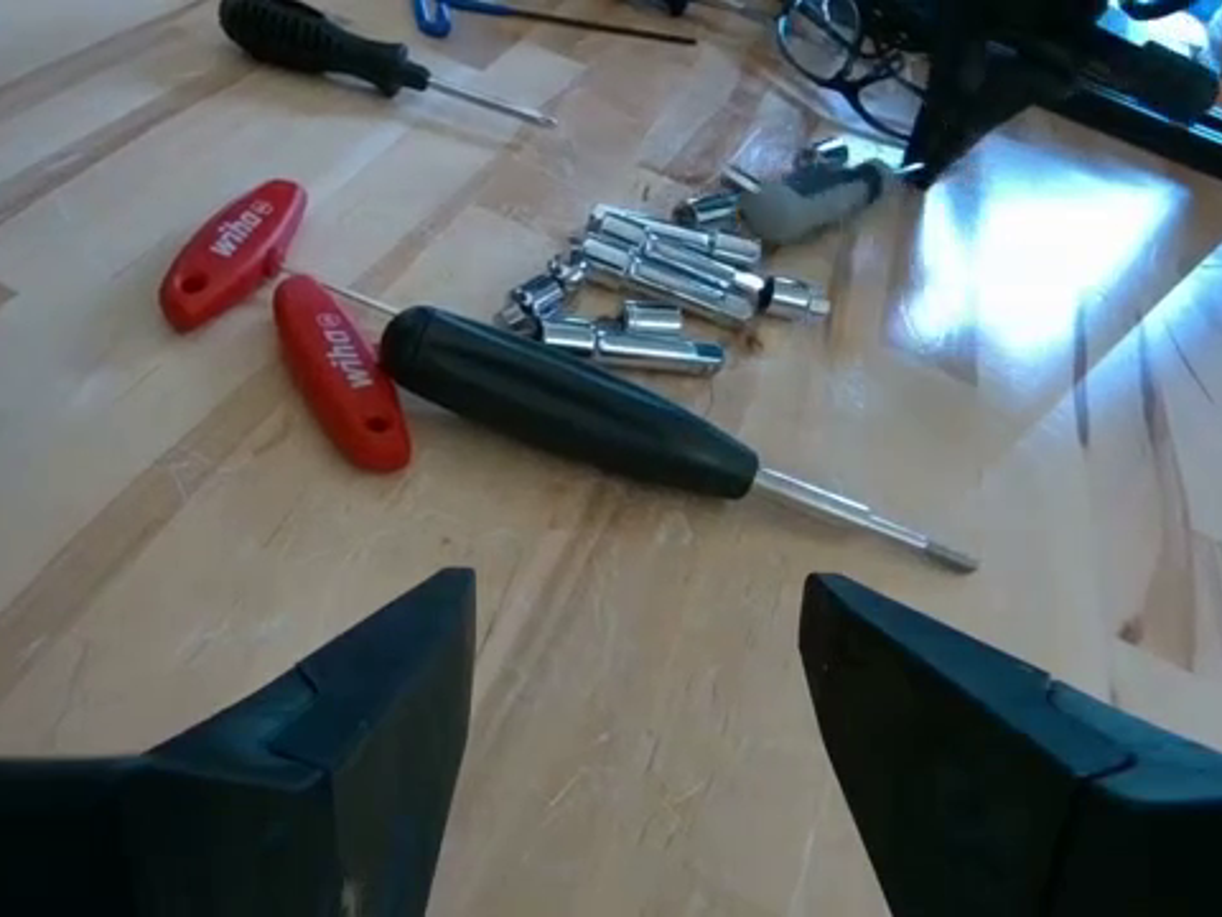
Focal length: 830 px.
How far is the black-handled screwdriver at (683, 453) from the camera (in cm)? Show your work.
Real size ≈ 20.4 cm
Edges: (384, 334), (975, 570)
Size in the image = √((975 − 384)² + (570 − 334)²) = 636 px
Distance from the camera = focal length × real size ÷ size in the image = 830 × 20.4 ÷ 636 = 26.6 cm
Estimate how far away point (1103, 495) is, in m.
0.311
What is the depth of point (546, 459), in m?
0.258
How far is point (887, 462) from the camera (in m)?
0.294
